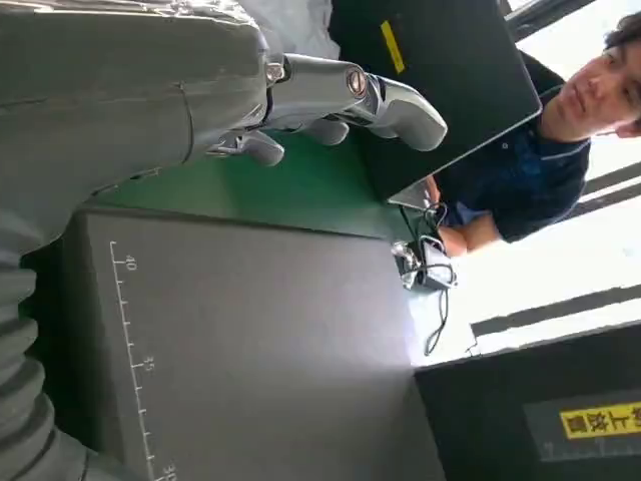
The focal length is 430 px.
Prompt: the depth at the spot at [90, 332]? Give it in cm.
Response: About 18.5 cm.

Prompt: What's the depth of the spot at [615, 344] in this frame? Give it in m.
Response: I'd estimate 0.318 m.

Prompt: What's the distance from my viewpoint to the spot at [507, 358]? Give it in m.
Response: The spot at [507, 358] sits about 0.359 m away.

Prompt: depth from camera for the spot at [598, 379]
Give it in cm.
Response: Roughly 32.1 cm.

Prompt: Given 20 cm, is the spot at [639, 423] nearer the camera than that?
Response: No

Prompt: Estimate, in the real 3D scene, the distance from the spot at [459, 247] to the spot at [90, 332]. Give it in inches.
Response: 34.1 in or so.

